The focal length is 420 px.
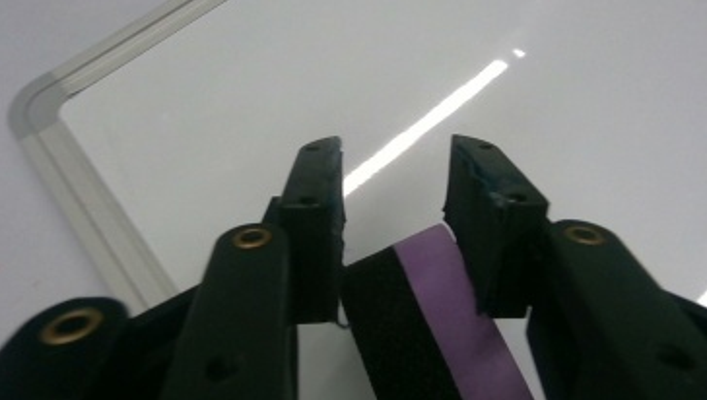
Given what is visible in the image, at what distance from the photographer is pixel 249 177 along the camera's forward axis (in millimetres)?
163

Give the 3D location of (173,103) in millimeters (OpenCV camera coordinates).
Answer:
(-75, -40, 179)

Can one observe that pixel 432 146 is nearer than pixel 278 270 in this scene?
No

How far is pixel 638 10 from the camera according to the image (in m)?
0.179

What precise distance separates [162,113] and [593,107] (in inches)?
6.86

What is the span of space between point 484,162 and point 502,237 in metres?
0.021

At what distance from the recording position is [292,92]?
17.7 cm

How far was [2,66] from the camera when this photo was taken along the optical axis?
20.5cm

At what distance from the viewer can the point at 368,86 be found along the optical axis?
0.574 feet

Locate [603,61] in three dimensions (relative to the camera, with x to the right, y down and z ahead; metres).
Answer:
(0.104, -0.058, 0.170)

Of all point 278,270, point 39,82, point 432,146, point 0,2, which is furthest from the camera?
point 0,2

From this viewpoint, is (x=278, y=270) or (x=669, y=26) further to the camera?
(x=669, y=26)

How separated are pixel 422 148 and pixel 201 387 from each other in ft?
0.416

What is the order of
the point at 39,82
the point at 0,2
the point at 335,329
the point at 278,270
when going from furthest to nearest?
the point at 0,2
the point at 39,82
the point at 335,329
the point at 278,270

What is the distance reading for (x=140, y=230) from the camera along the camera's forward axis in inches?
6.19

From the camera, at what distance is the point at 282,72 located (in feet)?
0.594

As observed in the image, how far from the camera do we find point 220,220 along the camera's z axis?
0.514 feet

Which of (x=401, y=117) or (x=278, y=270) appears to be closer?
(x=278, y=270)

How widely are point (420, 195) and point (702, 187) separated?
10.0 cm

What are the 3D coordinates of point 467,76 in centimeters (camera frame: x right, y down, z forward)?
(4.7, -5.1, 17.3)

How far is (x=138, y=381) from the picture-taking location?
0.210 feet
